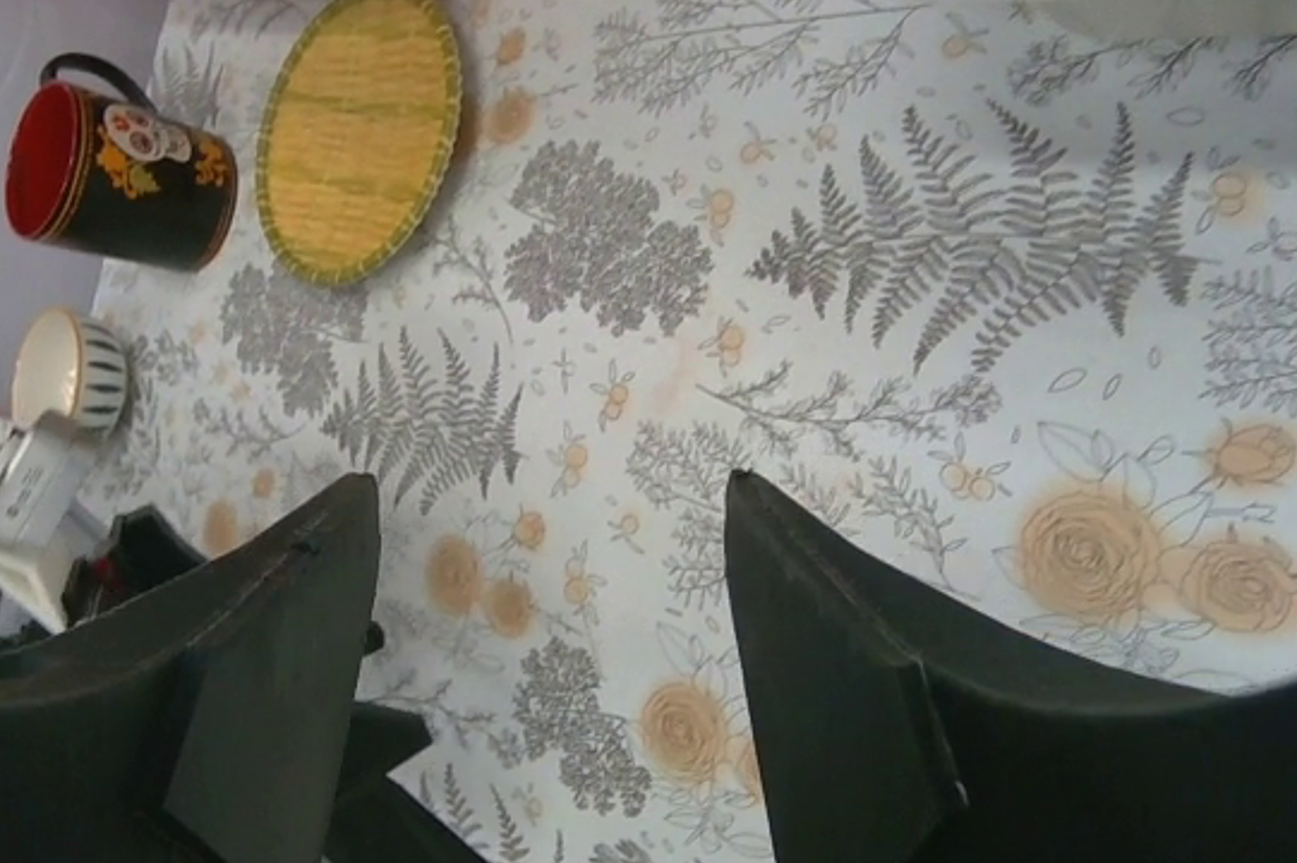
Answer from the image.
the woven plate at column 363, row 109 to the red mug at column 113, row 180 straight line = 0.168 metres
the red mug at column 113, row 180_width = 0.143 metres
